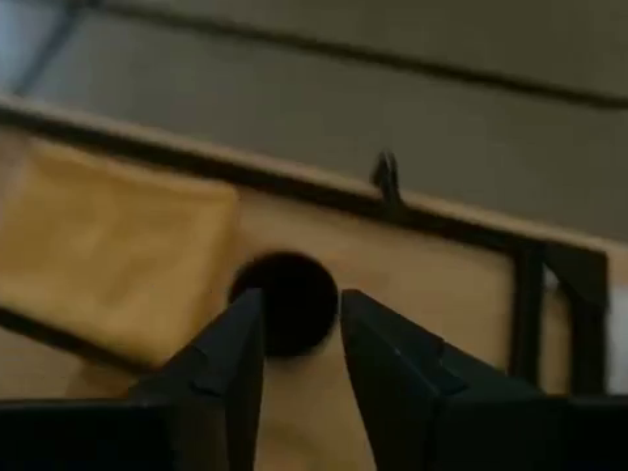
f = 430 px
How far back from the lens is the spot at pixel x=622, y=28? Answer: 1.75 m.
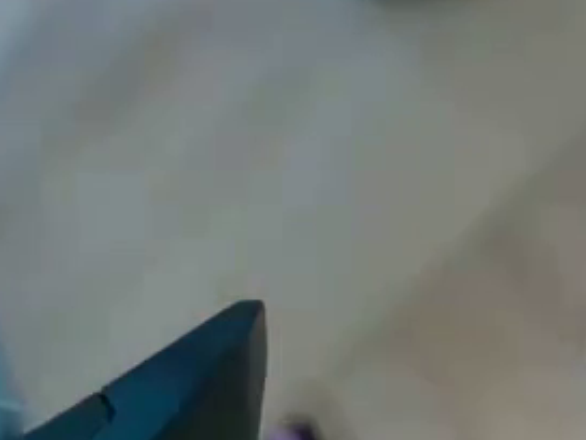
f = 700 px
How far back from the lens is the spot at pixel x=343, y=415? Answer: 0.34 m.
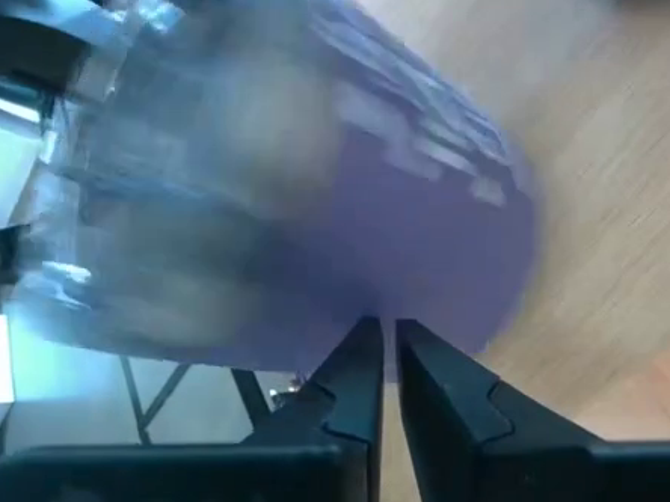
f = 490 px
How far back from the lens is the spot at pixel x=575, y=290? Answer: 0.14 m.
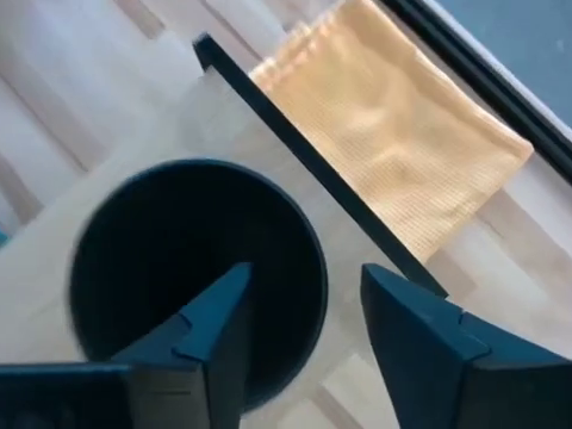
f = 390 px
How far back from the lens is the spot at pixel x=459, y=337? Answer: 0.07 m.
